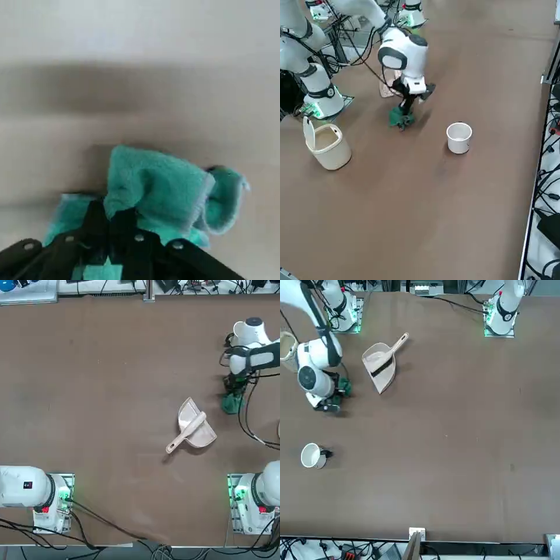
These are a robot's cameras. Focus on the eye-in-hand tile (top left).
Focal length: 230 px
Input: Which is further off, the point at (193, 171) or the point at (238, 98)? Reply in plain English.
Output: The point at (238, 98), it's more distant.
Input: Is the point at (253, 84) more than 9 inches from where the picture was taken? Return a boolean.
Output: False
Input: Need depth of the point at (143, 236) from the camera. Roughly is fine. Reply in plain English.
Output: 4 inches from the camera.
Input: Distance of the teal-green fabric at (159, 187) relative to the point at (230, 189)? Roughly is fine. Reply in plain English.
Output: Somewhere around 2 inches.
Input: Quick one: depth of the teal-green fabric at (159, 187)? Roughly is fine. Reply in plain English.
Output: Maybe 5 inches.
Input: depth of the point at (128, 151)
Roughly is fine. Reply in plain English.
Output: I'd estimate 6 inches.
